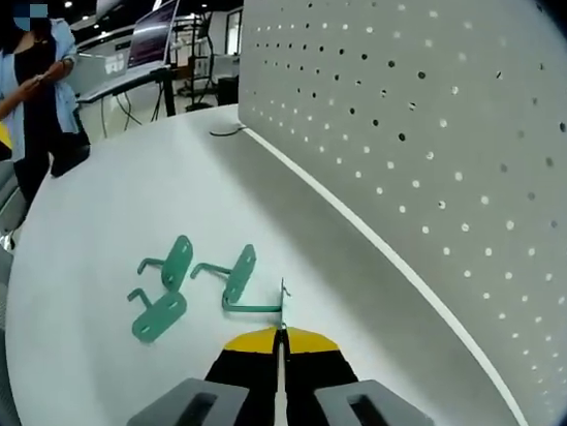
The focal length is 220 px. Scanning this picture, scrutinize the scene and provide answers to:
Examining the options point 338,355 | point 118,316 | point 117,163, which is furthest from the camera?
point 117,163

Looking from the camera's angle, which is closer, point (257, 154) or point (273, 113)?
point (273, 113)

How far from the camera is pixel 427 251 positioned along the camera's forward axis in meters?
0.148

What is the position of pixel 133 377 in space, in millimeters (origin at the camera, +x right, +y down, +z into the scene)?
(-98, 105, 85)

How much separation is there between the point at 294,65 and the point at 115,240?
26.0cm

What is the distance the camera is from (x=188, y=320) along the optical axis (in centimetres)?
12.6

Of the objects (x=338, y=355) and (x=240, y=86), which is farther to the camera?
(x=240, y=86)

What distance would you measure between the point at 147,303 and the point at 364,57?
0.253 meters

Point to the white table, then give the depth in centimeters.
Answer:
(102, 230), 17.2 centimeters

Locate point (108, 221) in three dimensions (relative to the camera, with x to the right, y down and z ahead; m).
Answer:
(-0.189, 0.006, 0.181)

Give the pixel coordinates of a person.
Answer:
(35, 80)

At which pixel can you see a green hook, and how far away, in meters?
(256, 308), 0.139 meters

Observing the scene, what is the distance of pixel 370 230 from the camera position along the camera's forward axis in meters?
0.206

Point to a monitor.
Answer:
(149, 38)

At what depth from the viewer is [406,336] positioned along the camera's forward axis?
127mm

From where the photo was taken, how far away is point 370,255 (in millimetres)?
184

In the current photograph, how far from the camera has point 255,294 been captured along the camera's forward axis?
14.8cm

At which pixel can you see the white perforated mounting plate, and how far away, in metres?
[443, 147], 0.113 metres

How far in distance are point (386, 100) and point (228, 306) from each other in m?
0.190

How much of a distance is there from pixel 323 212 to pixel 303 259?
6.4 centimetres

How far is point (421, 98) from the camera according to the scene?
0.113 m

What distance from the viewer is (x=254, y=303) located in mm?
143
